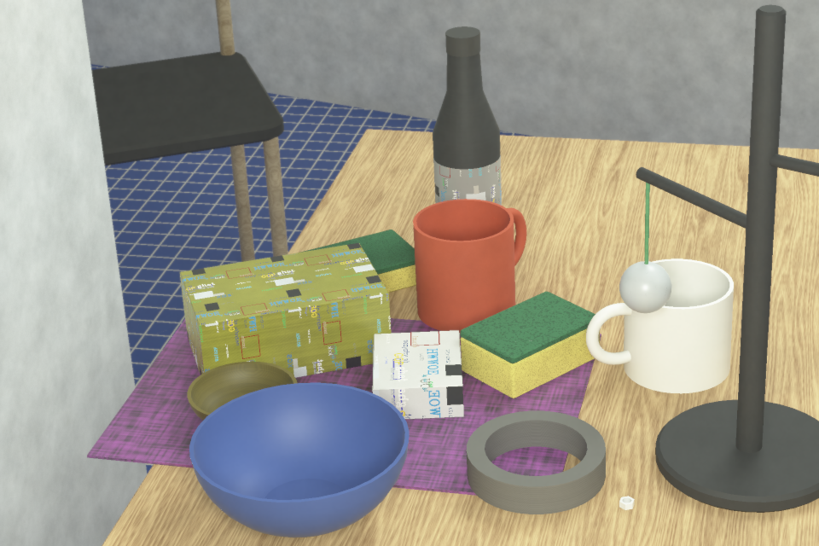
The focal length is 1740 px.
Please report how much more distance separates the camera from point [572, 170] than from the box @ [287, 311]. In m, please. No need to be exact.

Along the depth axis, point [572, 170] lies beyond the box @ [287, 311] by 0.4m.

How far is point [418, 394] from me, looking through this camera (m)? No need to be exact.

The camera depth at point [418, 394] is 1.4m.

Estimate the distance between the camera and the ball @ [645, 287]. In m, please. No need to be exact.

The camera sees the ball @ [645, 287] at a depth of 1.3m.

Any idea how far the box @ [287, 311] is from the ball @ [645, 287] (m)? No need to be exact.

The box @ [287, 311] and the ball @ [645, 287] sit about 0.3m from each other.

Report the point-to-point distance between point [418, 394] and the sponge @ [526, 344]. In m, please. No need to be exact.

The real-world distance between point [418, 394] and the sponge @ [526, 344] is approximately 0.1m.

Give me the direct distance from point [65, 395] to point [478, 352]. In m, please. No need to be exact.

A straight line from point [65, 395] to point [478, 352] would be 0.7m long.

